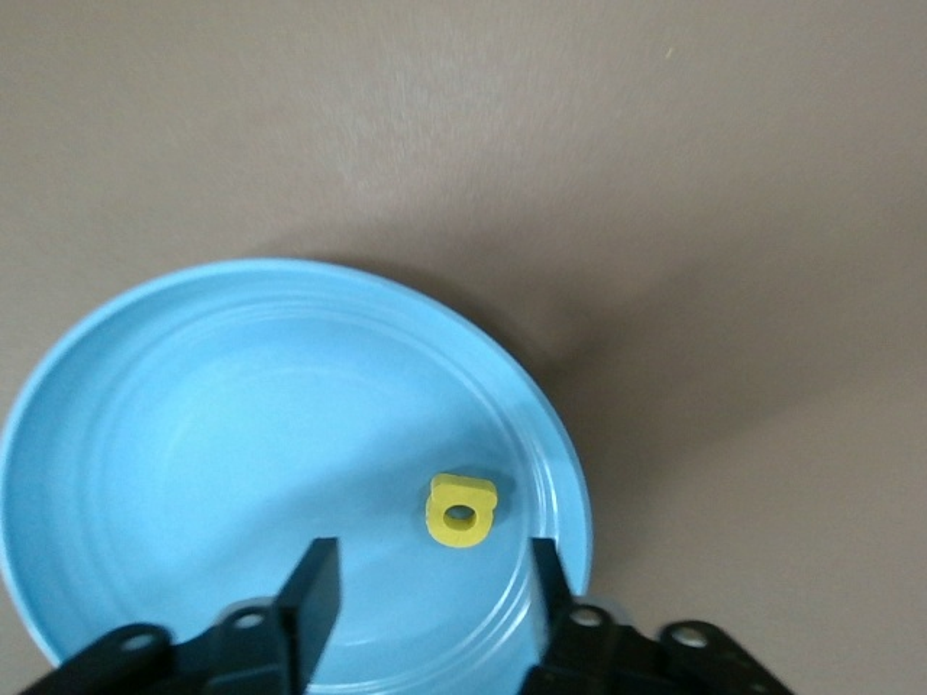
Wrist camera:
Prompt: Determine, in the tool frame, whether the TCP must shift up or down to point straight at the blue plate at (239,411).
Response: up

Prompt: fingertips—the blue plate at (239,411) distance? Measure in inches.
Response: 3.4 in

